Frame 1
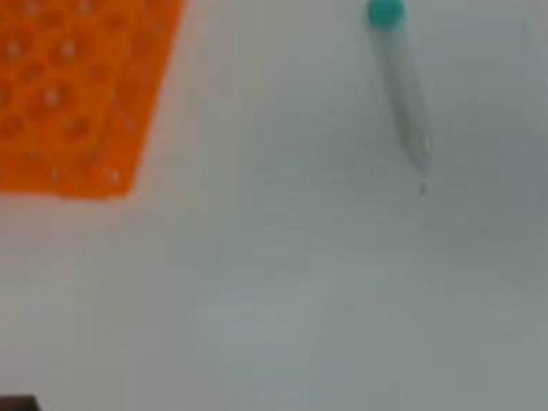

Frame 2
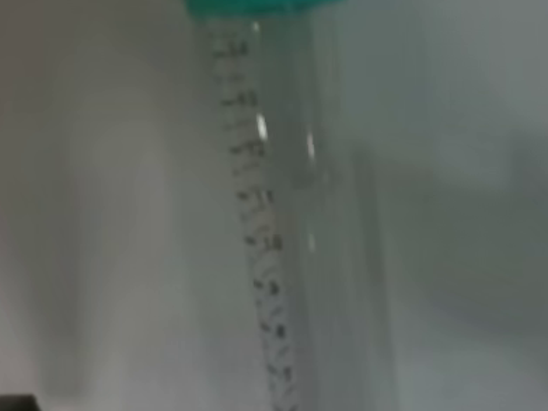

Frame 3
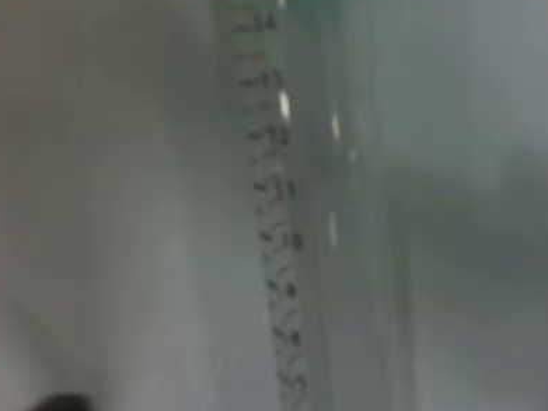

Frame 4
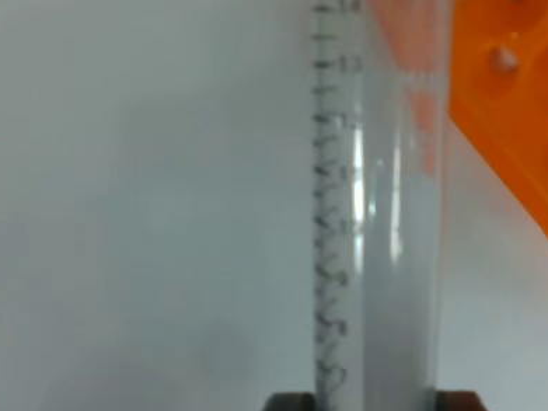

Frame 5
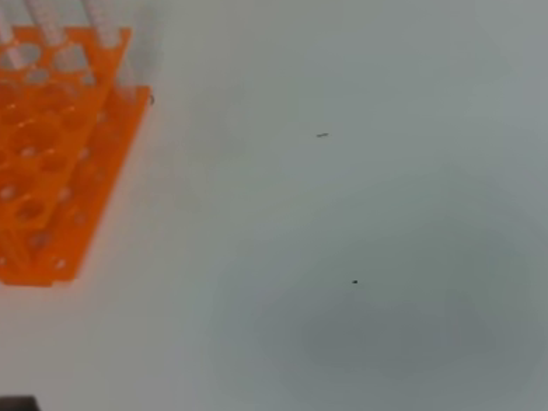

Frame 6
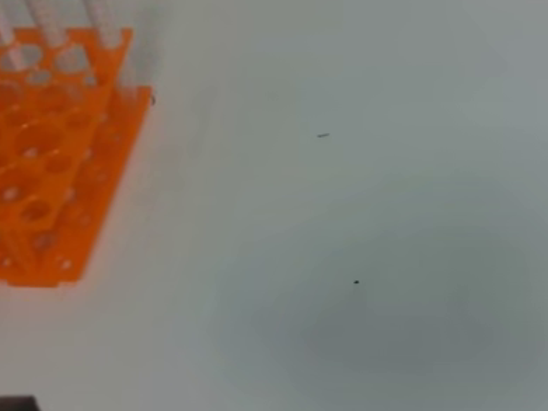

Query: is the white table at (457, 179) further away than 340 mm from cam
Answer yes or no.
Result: Yes.
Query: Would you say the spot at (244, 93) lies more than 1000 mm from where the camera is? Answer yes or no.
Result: No.
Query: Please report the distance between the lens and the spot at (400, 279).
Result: Approx. 471 mm.
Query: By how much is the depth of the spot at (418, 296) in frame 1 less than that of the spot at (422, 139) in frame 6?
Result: 145 mm.
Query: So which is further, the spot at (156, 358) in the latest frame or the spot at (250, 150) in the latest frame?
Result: The spot at (250, 150) in the latest frame.
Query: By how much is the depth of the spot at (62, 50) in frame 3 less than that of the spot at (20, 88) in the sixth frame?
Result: 414 mm.
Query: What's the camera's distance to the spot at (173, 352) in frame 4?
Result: Approx. 331 mm.
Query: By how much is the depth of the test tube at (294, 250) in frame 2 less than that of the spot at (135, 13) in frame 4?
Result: 230 mm.
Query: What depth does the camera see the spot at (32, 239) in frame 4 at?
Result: Approx. 355 mm.
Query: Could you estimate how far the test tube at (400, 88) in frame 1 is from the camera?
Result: Approx. 477 mm.
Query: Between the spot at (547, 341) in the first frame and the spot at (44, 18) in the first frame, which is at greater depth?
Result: The spot at (44, 18) in the first frame.
